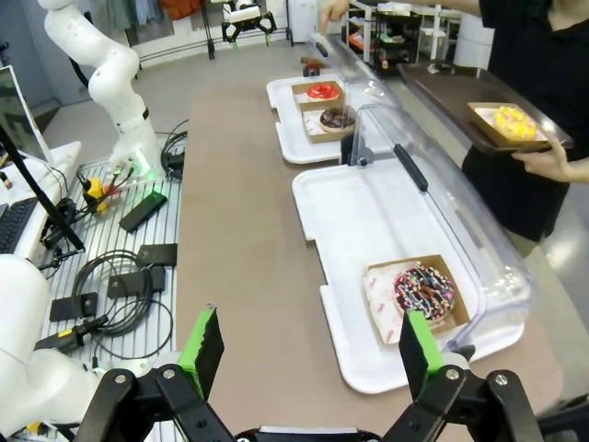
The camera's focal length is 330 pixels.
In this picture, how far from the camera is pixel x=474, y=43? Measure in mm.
Approximately 2580 mm
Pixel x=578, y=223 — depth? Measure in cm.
Approximately 170.3 cm
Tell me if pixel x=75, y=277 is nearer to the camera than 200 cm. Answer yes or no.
Yes
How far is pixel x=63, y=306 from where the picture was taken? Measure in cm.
Approximately 67.8 cm
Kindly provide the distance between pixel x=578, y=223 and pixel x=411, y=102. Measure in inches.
Approximately 67.4 in
